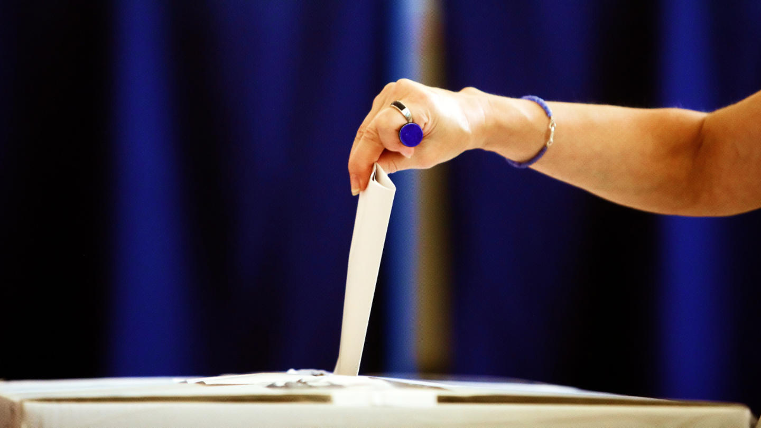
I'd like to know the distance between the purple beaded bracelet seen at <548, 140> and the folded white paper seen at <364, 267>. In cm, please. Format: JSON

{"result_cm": 26.1}

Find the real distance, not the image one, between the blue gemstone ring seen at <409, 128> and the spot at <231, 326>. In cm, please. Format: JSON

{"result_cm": 56.6}

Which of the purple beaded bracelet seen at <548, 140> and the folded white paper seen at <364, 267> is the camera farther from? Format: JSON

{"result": "purple beaded bracelet"}

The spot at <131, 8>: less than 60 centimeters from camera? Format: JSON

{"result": false}

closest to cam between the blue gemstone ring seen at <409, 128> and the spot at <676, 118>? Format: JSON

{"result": "blue gemstone ring seen at <409, 128>"}

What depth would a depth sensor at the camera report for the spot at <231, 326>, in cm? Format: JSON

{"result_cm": 129.3}

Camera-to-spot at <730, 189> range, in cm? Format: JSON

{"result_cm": 94.5}

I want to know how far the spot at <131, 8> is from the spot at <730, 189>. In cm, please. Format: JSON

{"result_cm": 79.9}

